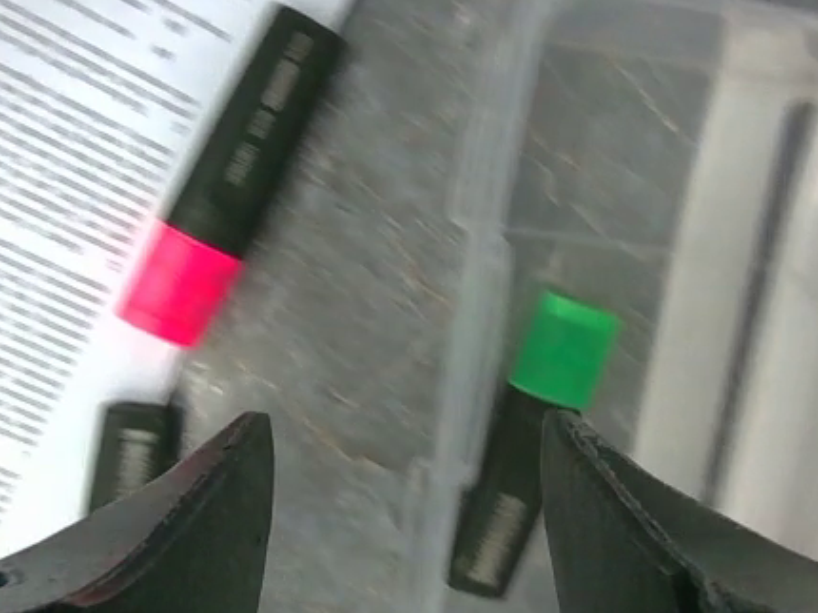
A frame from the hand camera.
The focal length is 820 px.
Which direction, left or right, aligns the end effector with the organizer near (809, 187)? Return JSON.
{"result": "right"}
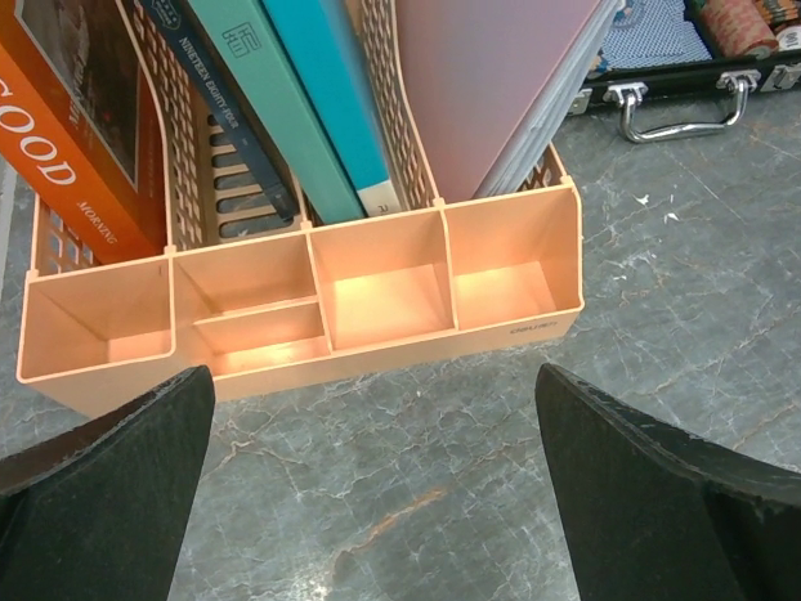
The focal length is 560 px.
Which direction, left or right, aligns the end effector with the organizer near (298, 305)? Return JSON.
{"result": "left"}
